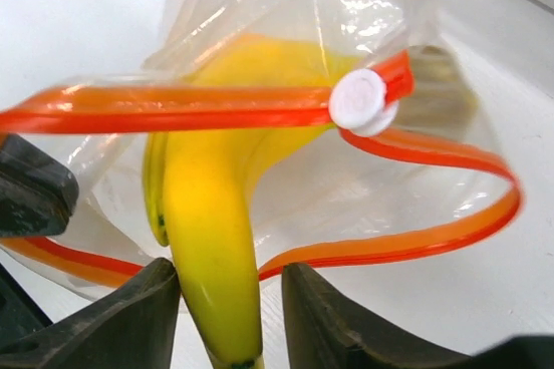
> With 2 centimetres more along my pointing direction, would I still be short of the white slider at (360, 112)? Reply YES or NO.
NO
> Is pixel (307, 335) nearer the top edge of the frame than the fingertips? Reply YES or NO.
NO
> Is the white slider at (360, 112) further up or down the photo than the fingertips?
up
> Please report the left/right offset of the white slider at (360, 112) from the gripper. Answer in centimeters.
3.4 centimetres to the right
